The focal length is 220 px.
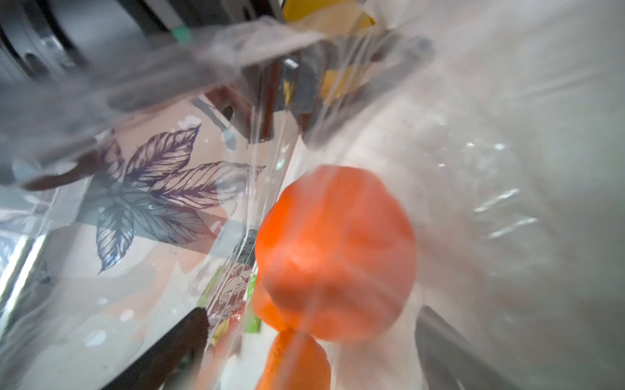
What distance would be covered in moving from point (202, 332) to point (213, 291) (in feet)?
1.584

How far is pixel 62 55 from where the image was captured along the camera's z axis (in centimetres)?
7.6

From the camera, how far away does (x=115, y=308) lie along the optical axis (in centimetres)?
44.4

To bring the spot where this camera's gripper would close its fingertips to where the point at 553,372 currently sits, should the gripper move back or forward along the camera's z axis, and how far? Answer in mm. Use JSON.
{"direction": "back", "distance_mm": 19}

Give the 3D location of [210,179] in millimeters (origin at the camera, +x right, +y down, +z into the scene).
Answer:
(-226, -29, 493)

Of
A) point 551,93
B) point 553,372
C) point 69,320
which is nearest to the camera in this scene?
point 553,372

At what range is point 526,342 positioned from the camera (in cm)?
8.4

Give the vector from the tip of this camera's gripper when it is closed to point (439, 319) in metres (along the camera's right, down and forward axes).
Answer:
(0.067, 0.011, 0.019)

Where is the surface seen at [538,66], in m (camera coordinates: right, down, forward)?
(0.116, -0.060, 0.111)

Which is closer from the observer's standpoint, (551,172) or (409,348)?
(551,172)

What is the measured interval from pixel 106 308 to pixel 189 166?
0.309 metres

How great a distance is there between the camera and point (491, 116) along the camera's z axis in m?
0.124

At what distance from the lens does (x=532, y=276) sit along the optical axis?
89mm

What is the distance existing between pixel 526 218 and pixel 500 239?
0.042ft

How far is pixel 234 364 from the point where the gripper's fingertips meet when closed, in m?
0.374

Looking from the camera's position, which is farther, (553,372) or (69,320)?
(69,320)

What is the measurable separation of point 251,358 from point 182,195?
33.2 centimetres

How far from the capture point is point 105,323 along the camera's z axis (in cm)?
44.0

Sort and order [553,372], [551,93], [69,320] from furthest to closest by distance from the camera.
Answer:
1. [69,320]
2. [551,93]
3. [553,372]

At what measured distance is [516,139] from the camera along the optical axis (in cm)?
10.9

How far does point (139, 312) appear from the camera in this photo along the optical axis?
0.459m

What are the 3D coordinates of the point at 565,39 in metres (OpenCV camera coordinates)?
(0.122, -0.068, 0.105)

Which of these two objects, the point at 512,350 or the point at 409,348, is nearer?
the point at 512,350

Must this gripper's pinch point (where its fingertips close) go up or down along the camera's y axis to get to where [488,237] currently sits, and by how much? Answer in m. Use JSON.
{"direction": "up", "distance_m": 0.031}

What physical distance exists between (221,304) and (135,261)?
201mm

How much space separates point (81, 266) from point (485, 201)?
0.627m

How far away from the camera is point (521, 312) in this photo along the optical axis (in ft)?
0.289
